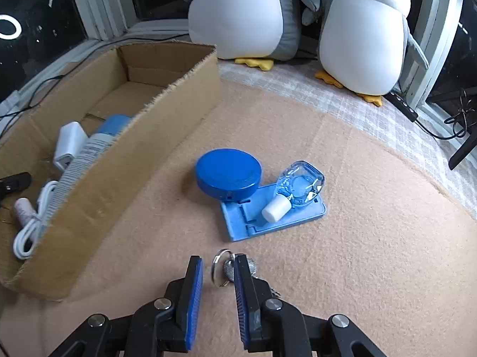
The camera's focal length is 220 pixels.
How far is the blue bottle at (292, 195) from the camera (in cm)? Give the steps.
Real size ~ 2.7 cm
Endpoints: (276, 182), (305, 206)
Apparent size = sqrt((305 - 276)**2 + (206 - 182)**2) = 38 px
Depth = focal length * real size / apparent size = 220 * 2.7 / 38 = 15.6 cm
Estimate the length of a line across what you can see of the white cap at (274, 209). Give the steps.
Real size ~ 2.1 cm
Endpoints: (265, 219), (287, 198)
Apparent size = sqrt((287 - 265)**2 + (219 - 198)**2) = 30 px
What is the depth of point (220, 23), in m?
0.21
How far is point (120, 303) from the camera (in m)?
0.13
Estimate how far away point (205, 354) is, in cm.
11.5
